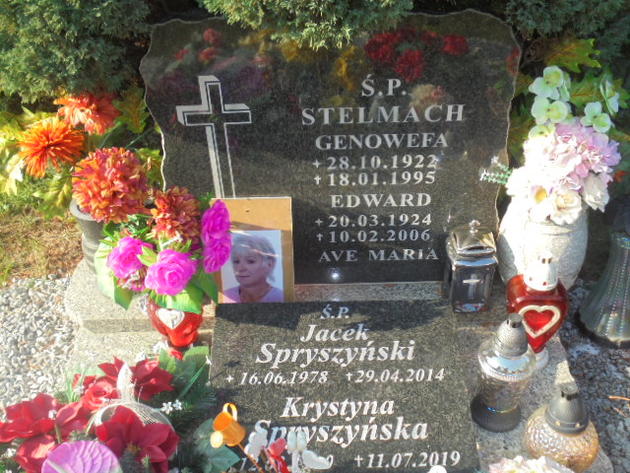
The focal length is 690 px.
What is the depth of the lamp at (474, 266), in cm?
130.4
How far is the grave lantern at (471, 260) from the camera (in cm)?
130.4
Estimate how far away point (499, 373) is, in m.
1.07
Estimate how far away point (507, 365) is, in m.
1.07
